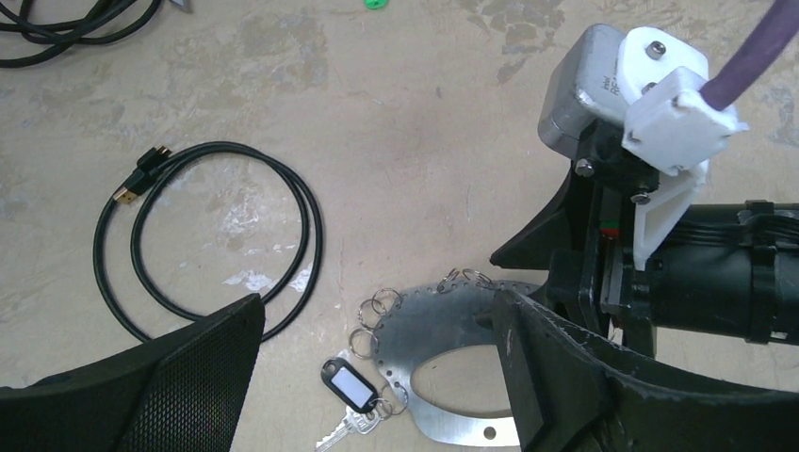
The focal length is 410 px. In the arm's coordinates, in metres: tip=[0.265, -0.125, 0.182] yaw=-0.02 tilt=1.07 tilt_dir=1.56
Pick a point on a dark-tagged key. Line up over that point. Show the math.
Dark-tagged key: at (342, 379)
Going straight down, the gripper lands at: (396, 310)
Error right in the picture ≈ -0.039 m
Error up in the picture ≈ -0.050 m
Picture right, in the arm's axes = (cos(yaw), sin(yaw)) = (cos(-0.02), sin(-0.02)) = (1.000, -0.020)
Picture up, in the arm's axes = (-sin(yaw), cos(yaw)) = (0.020, 1.000)
Move = error right · picture right + error up · picture up = -0.039 · (1.000, -0.020) + (-0.050) · (0.020, 1.000) = (-0.040, -0.049) m
Goal = tip + move = (0.265, -0.125) + (-0.040, -0.049) = (0.225, -0.174) m
Length of the move = √((-0.040)² + (-0.049)²) = 0.063 m
Lined up before moving (within 0.02 m)? 0.063 ≥ 0.02, so no
